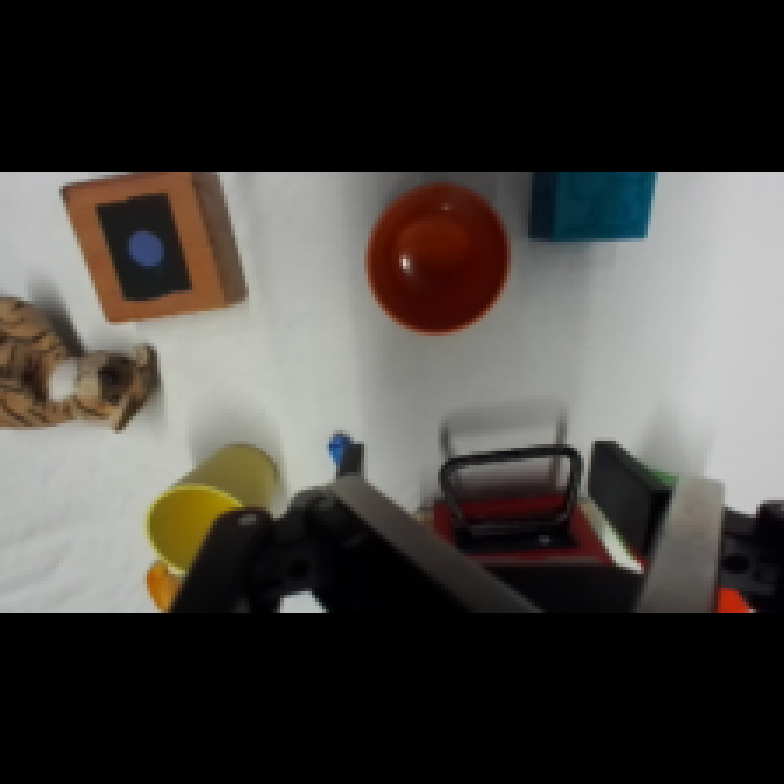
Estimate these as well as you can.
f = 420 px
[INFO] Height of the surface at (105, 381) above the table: 1.8 inches
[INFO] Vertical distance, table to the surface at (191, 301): 1.4 inches
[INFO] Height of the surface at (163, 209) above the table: 1.5 inches
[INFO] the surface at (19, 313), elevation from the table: 1.6 inches
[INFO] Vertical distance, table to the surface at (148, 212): 1.4 inches
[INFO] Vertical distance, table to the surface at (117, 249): 1.4 inches
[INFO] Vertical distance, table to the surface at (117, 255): 1.4 inches
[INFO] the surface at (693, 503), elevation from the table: 9.0 inches
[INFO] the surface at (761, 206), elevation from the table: 0.0 inches
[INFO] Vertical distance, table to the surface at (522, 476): 0.0 inches
